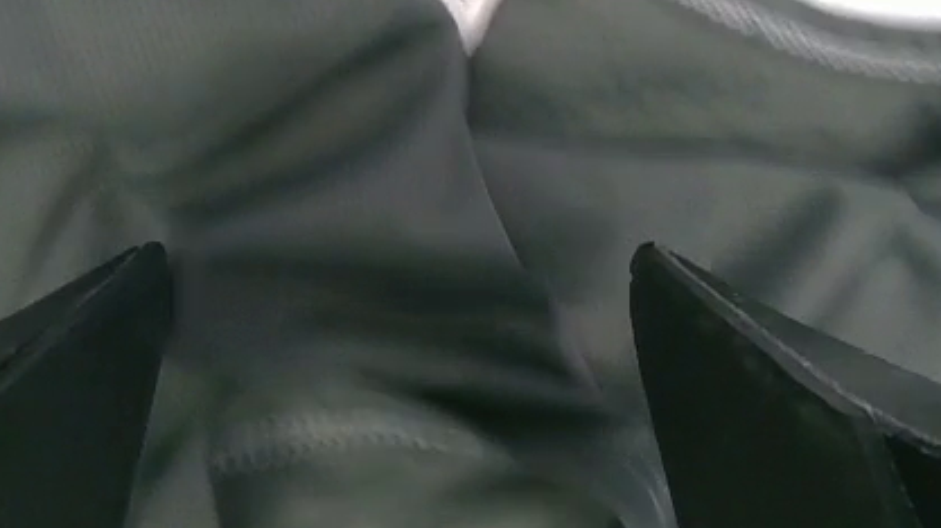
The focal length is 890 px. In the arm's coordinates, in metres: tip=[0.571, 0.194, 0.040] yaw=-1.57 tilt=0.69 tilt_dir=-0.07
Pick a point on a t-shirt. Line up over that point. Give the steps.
T-shirt: at (102, 7)
Where the gripper would land: (394, 253)
Gap right in the picture: about -0.045 m
Gap up in the picture: about 0.041 m
Picture right, in the arm's axes = (cos(yaw), sin(yaw)) = (cos(-1.57), sin(-1.57)) = (0.001, -1.000)
Picture up, in the arm's axes = (-sin(yaw), cos(yaw)) = (1.000, 0.001)
Move = gap right * picture right + gap up * picture up = -0.045 * (0.001, -1.000) + 0.041 * (1.000, 0.001) = (0.041, 0.045) m
New position = tip + move = (0.571, 0.194) + (0.041, 0.045) = (0.612, 0.239) m
Distance to move = sqrt(0.041^2 + 0.045^2) = 0.061 m
Lined up already (within 0.02 m)? 0.061 >= 0.02, so no
